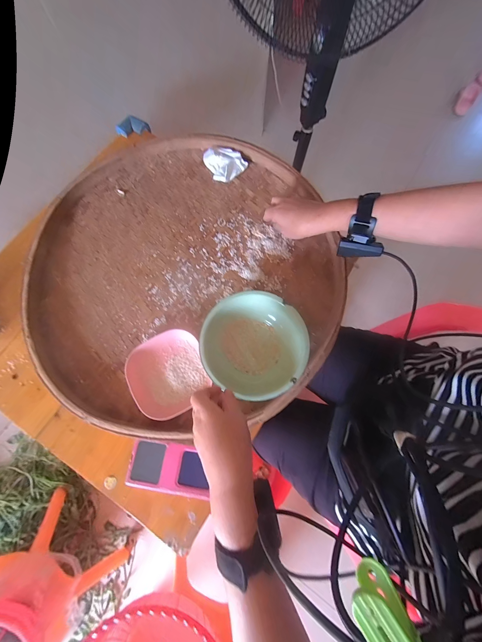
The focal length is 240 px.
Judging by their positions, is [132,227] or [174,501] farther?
[132,227]

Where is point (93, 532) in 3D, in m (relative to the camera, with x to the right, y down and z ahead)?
(-0.536, 0.769, 0.868)

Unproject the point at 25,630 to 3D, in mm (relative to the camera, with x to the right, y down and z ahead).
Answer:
(-490, 704, 544)

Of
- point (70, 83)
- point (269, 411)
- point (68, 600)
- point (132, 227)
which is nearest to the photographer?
point (269, 411)

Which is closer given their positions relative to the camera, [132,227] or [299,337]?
[299,337]

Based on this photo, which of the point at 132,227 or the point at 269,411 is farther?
the point at 132,227

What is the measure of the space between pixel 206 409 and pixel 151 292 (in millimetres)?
304

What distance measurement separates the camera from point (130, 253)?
0.530 metres

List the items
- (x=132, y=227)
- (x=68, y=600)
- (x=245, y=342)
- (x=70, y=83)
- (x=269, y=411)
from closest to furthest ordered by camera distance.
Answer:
(x=269, y=411) < (x=245, y=342) < (x=132, y=227) < (x=68, y=600) < (x=70, y=83)

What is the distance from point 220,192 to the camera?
22.57 inches

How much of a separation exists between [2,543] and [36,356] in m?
0.905

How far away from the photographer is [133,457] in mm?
418

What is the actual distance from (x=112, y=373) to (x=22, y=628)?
0.644m

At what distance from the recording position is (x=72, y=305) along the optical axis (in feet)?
1.627

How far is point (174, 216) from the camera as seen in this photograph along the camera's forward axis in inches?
21.88

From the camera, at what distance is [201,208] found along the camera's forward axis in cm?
56.1

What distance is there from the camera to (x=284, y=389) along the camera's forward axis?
1.308 ft

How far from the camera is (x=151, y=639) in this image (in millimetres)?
589

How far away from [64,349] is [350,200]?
0.579m

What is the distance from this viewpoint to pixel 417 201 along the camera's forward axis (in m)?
0.324

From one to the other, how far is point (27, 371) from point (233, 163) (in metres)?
0.632

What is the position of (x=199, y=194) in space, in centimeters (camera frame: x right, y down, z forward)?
(-9.9, -30.3, 57.3)

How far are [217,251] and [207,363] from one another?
0.842 feet
